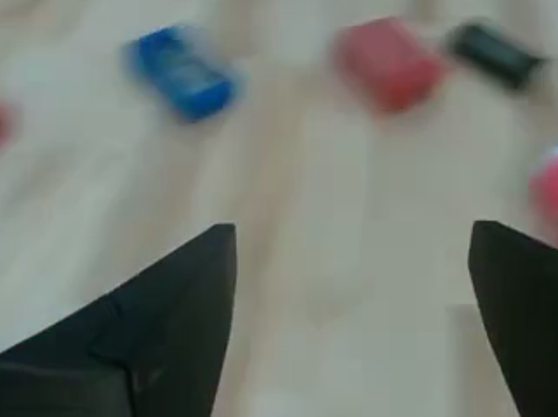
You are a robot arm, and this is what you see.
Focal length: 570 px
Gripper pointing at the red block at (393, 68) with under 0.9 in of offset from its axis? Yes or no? no
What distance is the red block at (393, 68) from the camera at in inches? about 13.7 in
